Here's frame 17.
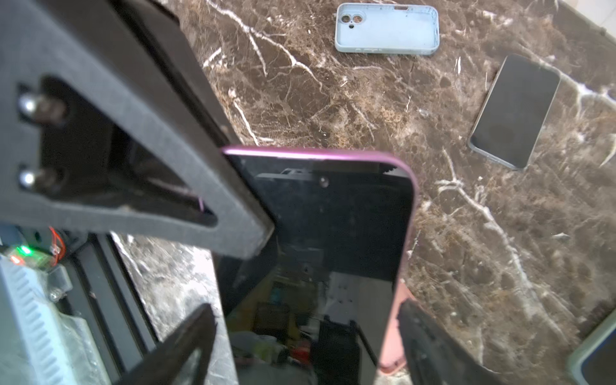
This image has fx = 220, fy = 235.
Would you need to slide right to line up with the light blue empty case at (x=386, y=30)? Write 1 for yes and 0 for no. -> 1
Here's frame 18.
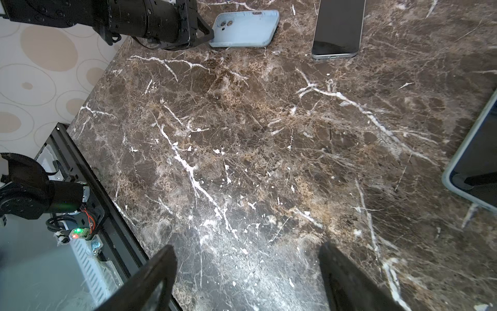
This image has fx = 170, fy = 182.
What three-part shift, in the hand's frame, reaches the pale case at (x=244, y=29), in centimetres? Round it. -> left: 0 cm / up: 14 cm / forward: 37 cm
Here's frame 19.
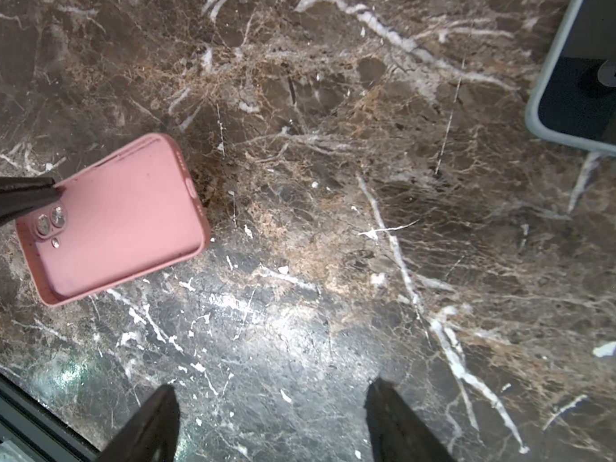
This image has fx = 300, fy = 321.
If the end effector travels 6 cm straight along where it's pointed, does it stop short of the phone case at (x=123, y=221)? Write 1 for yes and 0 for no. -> 1
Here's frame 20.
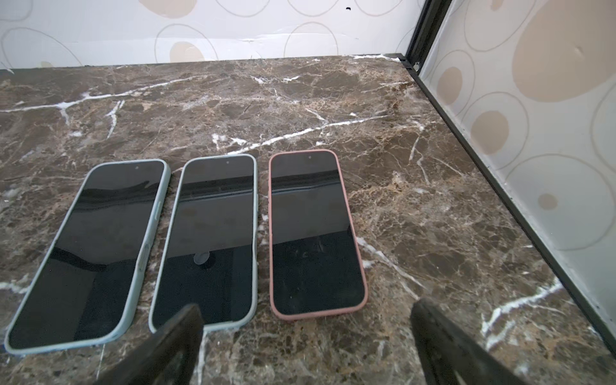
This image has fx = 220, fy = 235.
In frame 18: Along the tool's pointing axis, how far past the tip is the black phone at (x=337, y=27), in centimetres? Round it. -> about 28 cm
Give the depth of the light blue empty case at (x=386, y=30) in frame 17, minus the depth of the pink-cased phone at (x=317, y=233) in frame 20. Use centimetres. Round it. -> 14 cm
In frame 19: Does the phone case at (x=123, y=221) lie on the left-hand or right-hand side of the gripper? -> left
